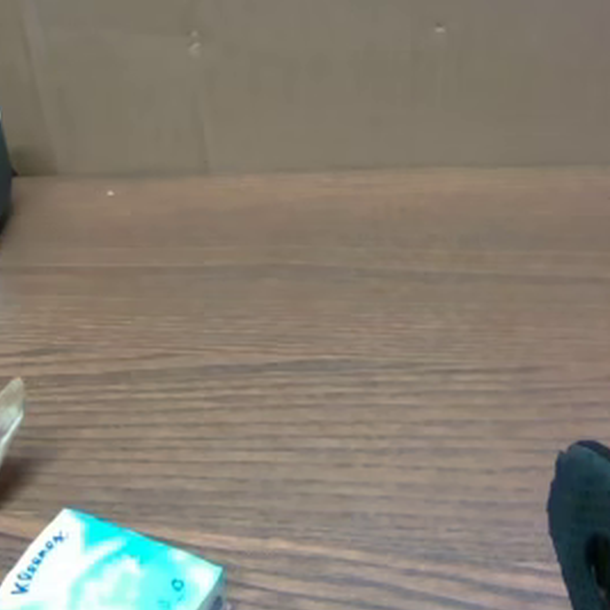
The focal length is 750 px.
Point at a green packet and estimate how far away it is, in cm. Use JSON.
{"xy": [95, 572], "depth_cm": 26.5}
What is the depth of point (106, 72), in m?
0.64
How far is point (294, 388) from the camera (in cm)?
38.5
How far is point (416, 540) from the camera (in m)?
0.29
